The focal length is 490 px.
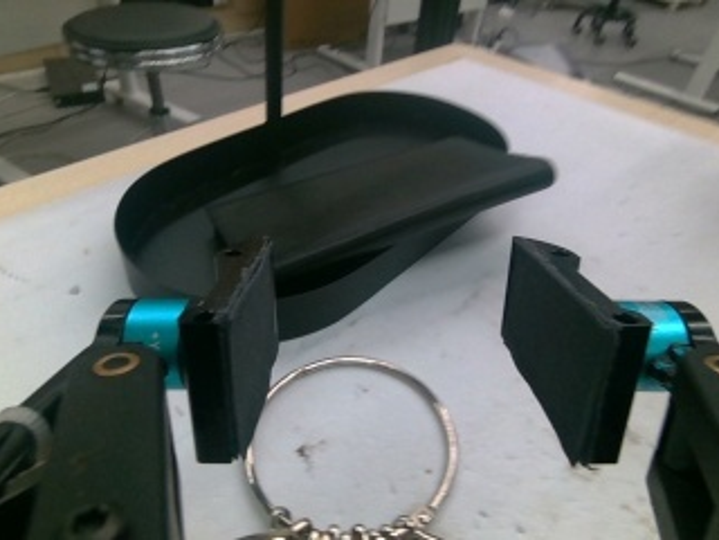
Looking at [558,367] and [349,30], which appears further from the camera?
[349,30]

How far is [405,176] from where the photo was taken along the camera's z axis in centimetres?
29.5

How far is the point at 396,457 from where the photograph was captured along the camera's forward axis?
0.203m

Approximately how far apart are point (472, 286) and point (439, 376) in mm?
72

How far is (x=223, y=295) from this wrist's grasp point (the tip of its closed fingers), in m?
0.043

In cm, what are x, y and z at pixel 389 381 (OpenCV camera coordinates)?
(1.4, 5.3, 23.2)

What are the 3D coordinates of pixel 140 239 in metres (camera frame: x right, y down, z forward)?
(-0.131, -0.018, 0.289)

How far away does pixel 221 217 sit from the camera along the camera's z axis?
279mm

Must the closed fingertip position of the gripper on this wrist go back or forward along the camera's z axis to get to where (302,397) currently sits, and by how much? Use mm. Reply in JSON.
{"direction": "forward", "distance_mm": 108}

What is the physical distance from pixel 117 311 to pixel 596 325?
0.081 metres

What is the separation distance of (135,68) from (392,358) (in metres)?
0.935

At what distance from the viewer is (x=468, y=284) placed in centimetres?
28.8

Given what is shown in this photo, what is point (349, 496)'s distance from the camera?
0.190 m

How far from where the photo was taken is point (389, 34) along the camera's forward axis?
2.470 metres

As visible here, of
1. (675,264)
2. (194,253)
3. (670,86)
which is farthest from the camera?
(670,86)

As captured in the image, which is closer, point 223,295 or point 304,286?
point 223,295

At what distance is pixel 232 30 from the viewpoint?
258.9 cm

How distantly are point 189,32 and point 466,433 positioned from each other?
3.334 ft

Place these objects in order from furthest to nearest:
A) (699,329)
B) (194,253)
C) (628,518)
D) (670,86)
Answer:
(670,86) > (194,253) > (628,518) > (699,329)

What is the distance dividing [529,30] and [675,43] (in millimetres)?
912

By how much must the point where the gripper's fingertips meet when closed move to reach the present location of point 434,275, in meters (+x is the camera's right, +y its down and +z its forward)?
(0.038, -0.004, 0.178)

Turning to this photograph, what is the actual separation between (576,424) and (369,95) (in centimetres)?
37.9

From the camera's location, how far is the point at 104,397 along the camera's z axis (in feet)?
0.206

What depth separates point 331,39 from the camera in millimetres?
2537

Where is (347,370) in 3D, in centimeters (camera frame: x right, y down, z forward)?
(-0.6, 4.8, 23.5)

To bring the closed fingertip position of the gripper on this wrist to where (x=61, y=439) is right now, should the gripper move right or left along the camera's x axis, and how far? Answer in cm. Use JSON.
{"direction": "left", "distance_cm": 4.2}

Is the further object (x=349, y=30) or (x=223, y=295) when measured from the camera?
(x=349, y=30)
